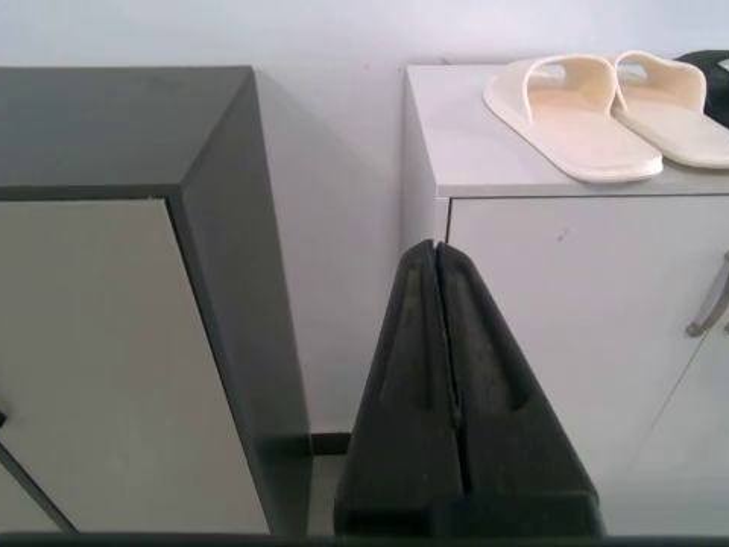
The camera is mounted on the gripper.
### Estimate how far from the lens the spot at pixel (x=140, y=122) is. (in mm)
445 mm.

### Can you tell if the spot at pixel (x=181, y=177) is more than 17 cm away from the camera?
Yes.

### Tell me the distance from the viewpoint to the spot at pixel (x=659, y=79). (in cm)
48.8 cm.

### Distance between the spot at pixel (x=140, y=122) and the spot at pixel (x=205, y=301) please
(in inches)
6.7 in.

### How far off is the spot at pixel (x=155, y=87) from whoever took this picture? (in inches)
20.4 in.

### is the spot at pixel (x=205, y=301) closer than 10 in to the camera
No.

